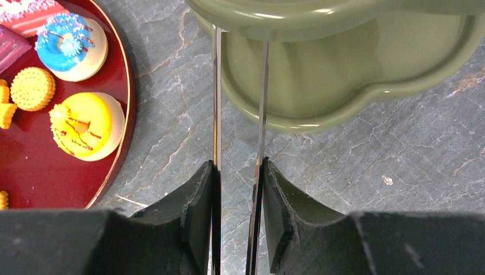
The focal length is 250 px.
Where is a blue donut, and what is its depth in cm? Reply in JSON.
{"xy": [61, 48], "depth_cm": 24.2}
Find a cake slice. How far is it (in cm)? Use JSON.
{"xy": [24, 14], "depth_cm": 25.8}
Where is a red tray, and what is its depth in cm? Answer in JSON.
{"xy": [47, 180], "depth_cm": 26.3}
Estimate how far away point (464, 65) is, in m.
0.22
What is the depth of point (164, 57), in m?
0.27
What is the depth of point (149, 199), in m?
0.25
